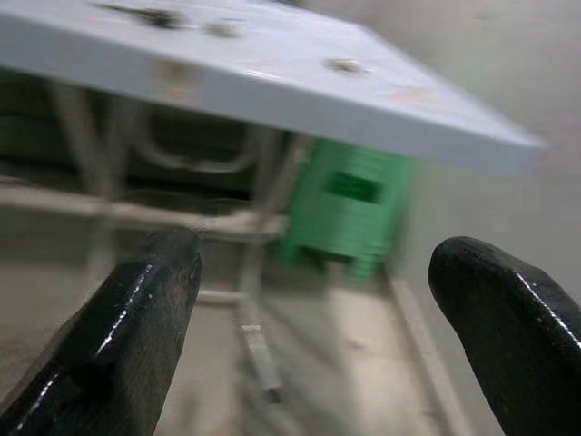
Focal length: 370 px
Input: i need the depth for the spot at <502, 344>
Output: 7.2 cm.
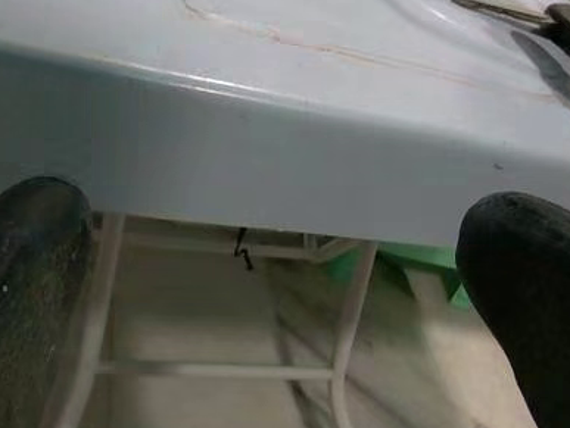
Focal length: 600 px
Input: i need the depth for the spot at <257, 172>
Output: 13.8 cm.
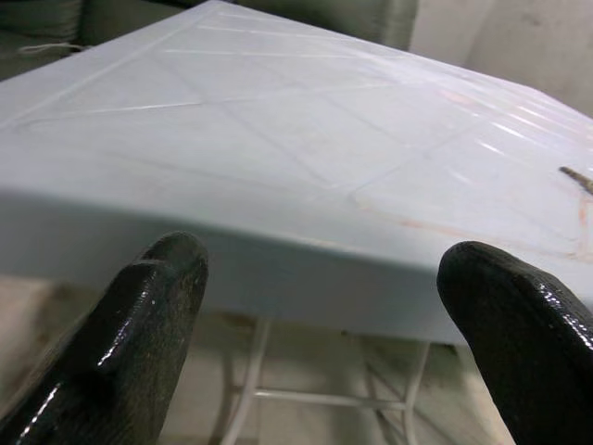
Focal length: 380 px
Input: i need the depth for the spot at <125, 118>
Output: 17.4 cm.
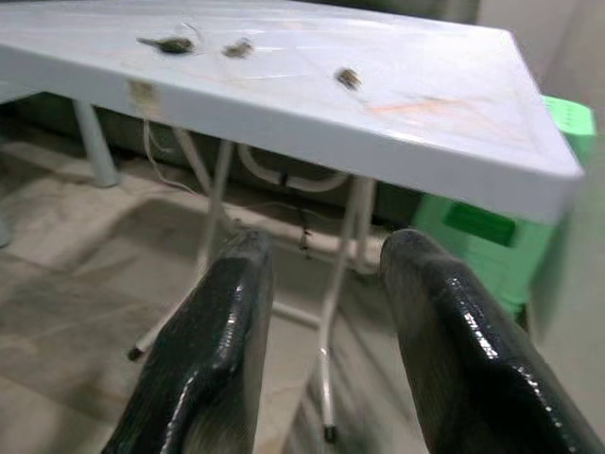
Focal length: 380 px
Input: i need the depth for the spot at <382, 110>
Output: 32.1 cm.
